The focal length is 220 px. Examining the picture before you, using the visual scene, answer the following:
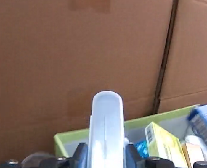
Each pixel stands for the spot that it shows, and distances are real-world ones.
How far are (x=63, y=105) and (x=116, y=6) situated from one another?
0.17m

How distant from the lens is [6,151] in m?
0.31

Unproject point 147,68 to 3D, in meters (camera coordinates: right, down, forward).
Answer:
(0.082, -0.028, 0.404)

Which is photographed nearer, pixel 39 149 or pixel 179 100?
pixel 39 149

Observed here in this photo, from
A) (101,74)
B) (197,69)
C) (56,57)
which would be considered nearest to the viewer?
(56,57)

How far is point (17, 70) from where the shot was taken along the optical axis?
0.898ft

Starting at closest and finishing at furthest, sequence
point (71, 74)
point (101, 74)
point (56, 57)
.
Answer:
point (56, 57) < point (71, 74) < point (101, 74)

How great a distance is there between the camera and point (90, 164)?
0.13 meters

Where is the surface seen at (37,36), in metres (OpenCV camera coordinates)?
(-0.084, -0.061, 0.269)

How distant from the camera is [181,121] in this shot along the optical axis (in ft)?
1.37

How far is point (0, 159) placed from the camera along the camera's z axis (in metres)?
0.31

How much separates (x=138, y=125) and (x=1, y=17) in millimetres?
265

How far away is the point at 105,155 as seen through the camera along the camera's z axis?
13.5 centimetres

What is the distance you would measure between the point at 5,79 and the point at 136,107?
0.849 ft

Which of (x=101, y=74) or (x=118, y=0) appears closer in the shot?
(x=118, y=0)

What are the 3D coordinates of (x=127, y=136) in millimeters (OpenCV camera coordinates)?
(40, 88, 361)

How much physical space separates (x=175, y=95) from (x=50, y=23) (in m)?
0.32

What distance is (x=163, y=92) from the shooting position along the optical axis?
44.5cm

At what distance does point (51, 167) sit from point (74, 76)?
0.24m

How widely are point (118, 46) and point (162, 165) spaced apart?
10.55 inches

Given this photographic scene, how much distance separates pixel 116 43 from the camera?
1.120 feet

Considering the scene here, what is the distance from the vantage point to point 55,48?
289 mm

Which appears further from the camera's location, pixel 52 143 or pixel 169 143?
pixel 52 143
